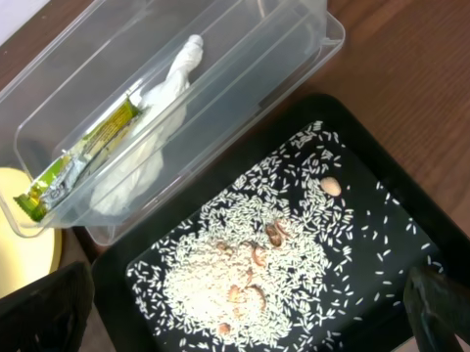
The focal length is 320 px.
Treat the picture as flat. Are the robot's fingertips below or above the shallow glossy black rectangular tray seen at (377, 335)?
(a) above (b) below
(a)
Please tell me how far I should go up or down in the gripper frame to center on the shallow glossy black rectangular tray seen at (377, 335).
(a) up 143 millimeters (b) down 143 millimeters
(b)
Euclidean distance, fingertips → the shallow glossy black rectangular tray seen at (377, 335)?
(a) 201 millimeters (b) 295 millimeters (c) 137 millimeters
(a)
